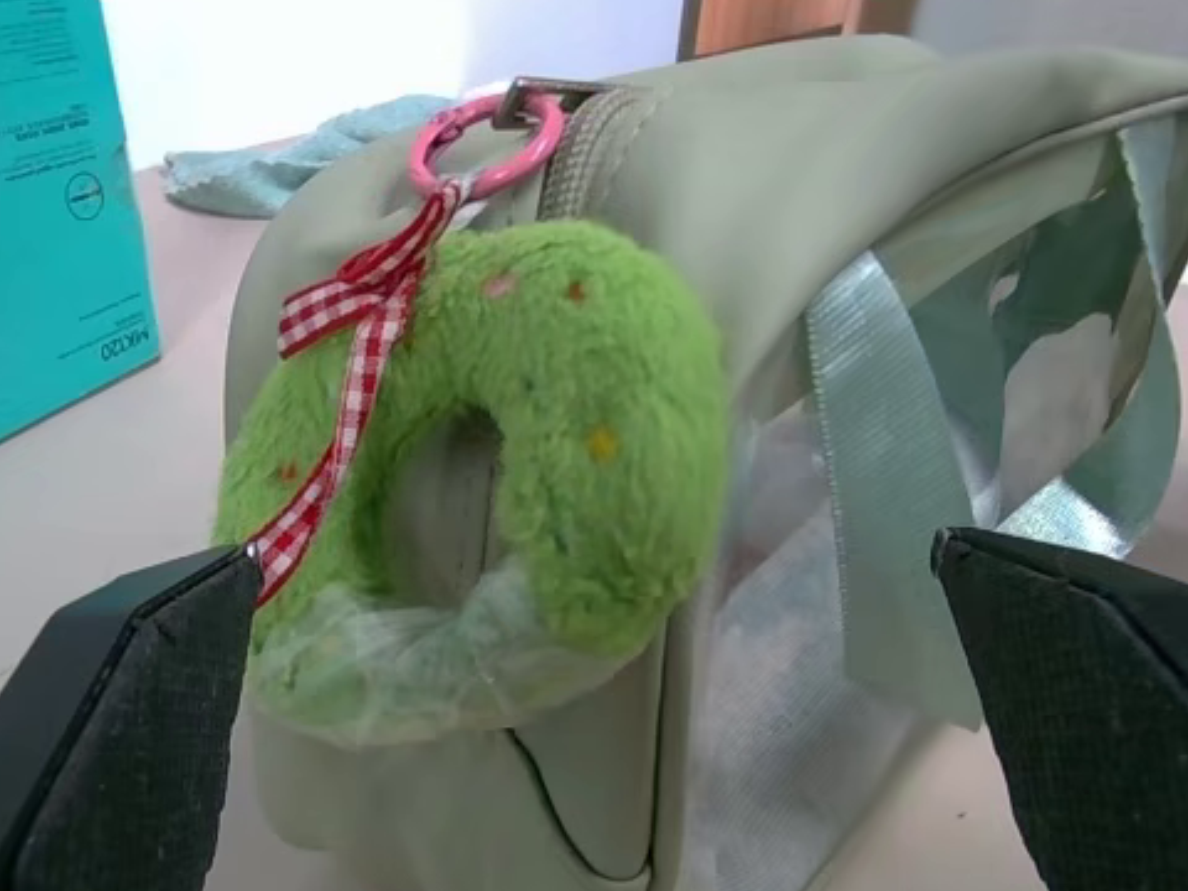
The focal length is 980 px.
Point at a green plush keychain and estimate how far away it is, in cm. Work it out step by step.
Position in the image: (555, 330)
Opposite edges: (411, 737), (644, 251)
Span in pixels = sqrt((644 - 411)**2 + (737 - 251)**2) = 539 px
True span ~ 6.6 cm
Depth = focal length * true span / span in pixels = 980 * 6.6 / 539 = 12.0 cm
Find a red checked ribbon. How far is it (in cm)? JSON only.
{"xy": [370, 295], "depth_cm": 12.9}
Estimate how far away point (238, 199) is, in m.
0.585
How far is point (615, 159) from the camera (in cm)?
14.2
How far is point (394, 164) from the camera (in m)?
0.155
